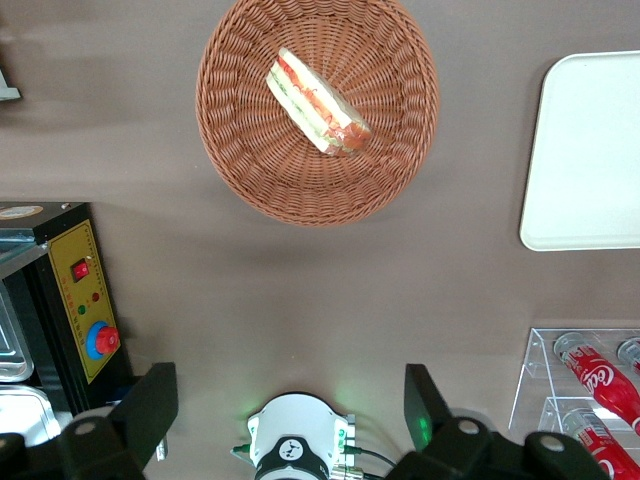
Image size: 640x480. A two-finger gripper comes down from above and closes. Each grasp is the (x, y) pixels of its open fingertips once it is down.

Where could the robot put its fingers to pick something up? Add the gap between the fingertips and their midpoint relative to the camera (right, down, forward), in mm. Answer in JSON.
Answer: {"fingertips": [[297, 142], [343, 84]], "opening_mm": 79, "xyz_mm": [-3, -144, 426]}

